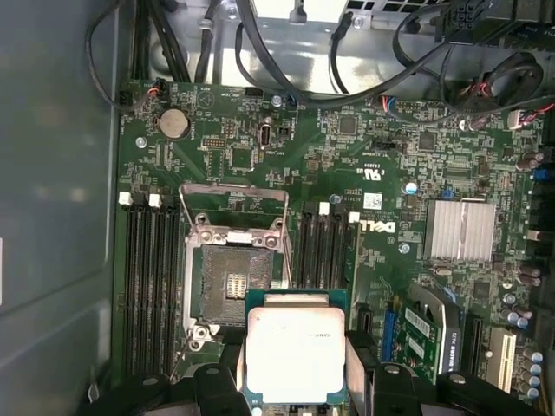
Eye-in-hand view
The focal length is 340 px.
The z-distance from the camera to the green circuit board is 0.249 metres.
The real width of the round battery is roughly 0.021 metres.
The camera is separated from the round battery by 0.240 metres.
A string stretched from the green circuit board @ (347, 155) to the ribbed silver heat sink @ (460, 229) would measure 0.095 metres.
